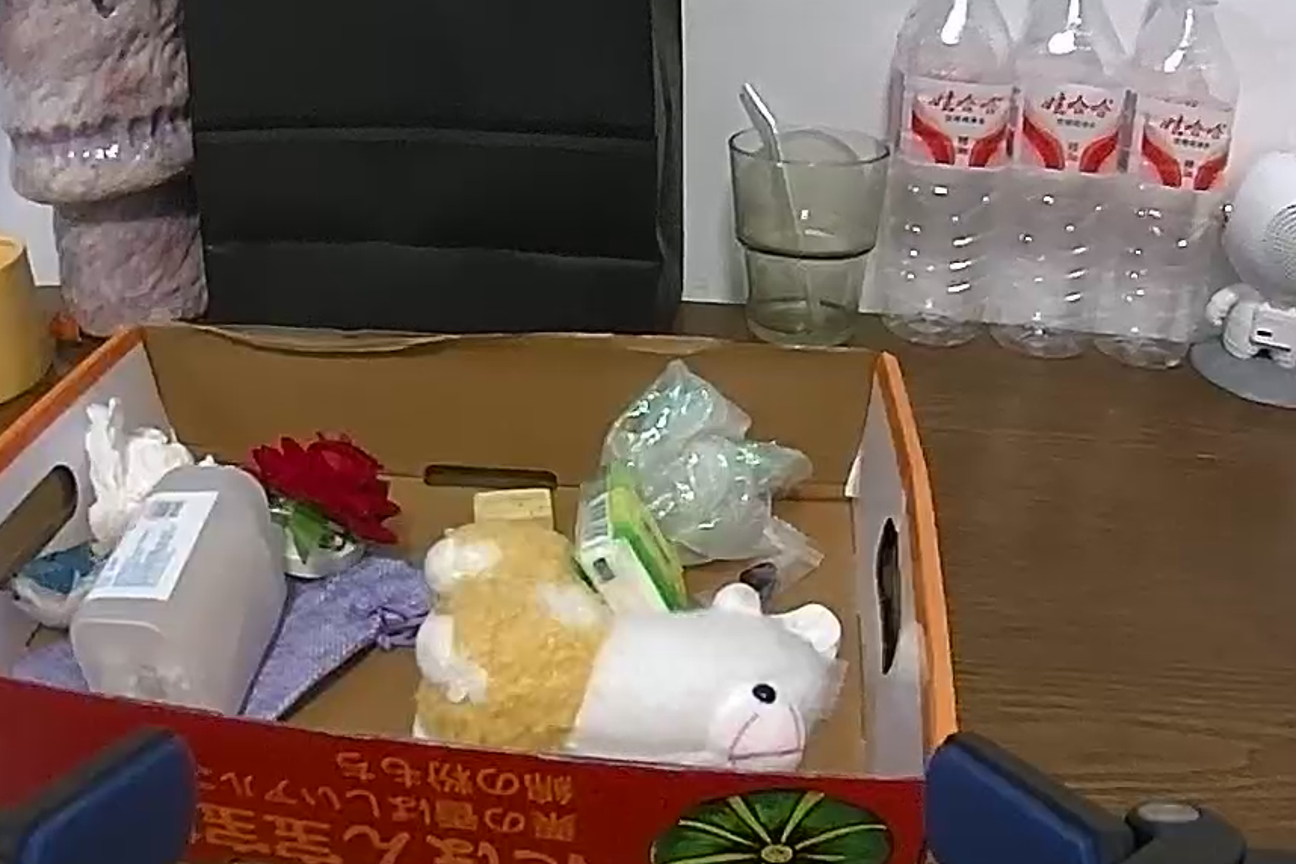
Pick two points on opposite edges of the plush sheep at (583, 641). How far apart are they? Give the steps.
Physical size ~ 12.4 cm
Endpoints: (421, 627), (837, 665)
Apparent size = sqrt((837 - 421)**2 + (665 - 627)**2) = 418 px
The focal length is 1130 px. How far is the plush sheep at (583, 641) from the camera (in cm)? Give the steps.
Depth = focal length * physical size / apparent size = 1130 * 12.4 / 418 = 33.5 cm
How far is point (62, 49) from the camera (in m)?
0.544
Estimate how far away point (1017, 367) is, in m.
0.583
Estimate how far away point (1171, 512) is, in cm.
45.5
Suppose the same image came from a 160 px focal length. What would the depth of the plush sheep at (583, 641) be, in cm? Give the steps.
Depth = focal length * physical size / apparent size = 160 * 12.4 / 418 = 4.7 cm
